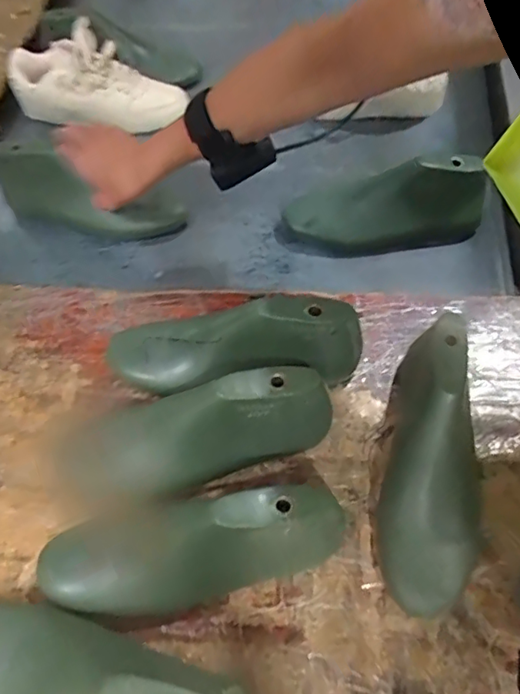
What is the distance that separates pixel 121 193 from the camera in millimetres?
580

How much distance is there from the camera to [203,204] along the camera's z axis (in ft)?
2.251

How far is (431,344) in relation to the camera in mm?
470

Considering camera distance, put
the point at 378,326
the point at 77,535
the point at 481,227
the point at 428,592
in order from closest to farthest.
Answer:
the point at 428,592 < the point at 77,535 < the point at 378,326 < the point at 481,227

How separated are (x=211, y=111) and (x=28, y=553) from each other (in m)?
0.427

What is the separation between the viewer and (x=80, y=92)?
74.3 centimetres

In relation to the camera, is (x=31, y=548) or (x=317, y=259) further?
(x=317, y=259)

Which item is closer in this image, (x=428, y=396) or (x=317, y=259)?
(x=428, y=396)

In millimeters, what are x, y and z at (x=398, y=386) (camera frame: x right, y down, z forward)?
(137, 39, 539)

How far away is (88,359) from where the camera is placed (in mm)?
577

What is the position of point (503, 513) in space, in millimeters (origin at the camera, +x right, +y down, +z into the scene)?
(214, 147, 479)

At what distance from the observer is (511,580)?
0.453 metres

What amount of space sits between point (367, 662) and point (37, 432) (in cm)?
36.0

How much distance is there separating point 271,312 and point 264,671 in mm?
288

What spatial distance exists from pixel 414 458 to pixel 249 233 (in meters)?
0.372

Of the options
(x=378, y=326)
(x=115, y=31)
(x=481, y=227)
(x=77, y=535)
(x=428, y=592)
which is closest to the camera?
(x=428, y=592)

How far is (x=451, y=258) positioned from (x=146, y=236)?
381 millimetres

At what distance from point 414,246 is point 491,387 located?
0.218 meters

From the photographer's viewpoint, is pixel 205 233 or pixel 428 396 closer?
pixel 428 396

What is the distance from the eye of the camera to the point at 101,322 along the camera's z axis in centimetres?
59.5

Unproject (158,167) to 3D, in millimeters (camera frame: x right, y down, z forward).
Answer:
(-101, -179, 542)

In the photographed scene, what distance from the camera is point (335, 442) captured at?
52.1 centimetres

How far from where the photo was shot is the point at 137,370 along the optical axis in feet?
1.782
